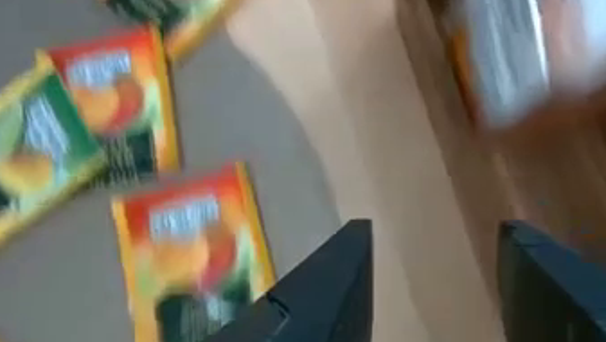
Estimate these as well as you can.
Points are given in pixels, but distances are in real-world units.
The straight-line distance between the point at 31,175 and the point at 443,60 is 20 centimeters.
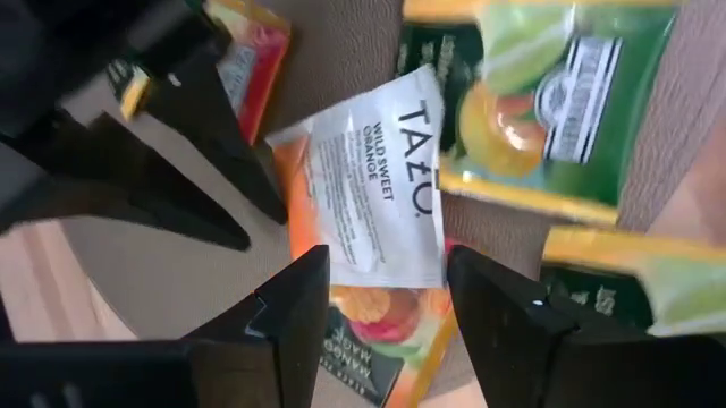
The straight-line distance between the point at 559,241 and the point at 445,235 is 4 centimeters.
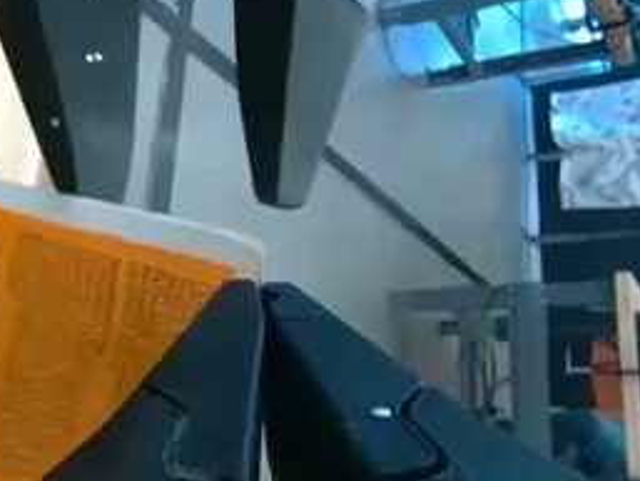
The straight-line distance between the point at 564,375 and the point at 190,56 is 187 centimeters.
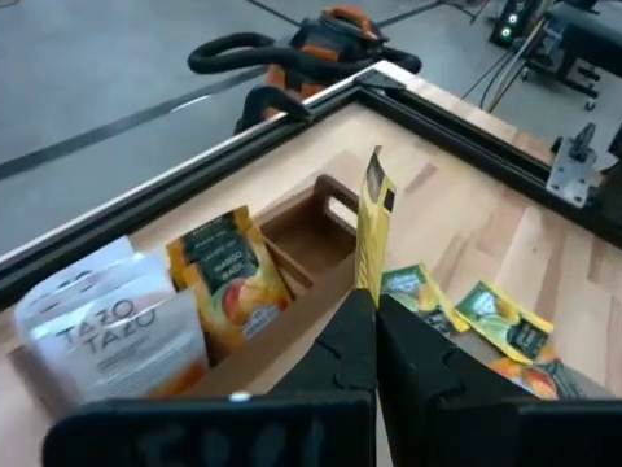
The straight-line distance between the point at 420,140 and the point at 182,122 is 163 centimeters.
